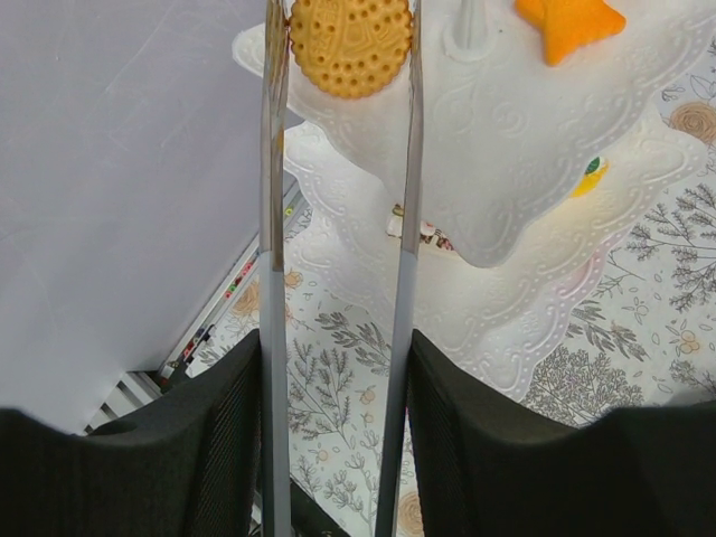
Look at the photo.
Compute the norm of the vector from pixel x=366, y=265 to pixel x=672, y=294. Report lengths in centimeters. A rough figure will do. Tell me briefly.
=> The distance is about 26 cm.
Could you estimate how much farther pixel x=486, y=351 is from the camera than pixel x=649, y=47? Report lengths in centimeters. A rough figure will do. Tell me briefly.
=> That's about 24 cm.
I need to know which of pixel x=682, y=88 and pixel x=366, y=265 is farther from the camera. Tell me briefly.
=> Pixel x=682, y=88, I'd say.
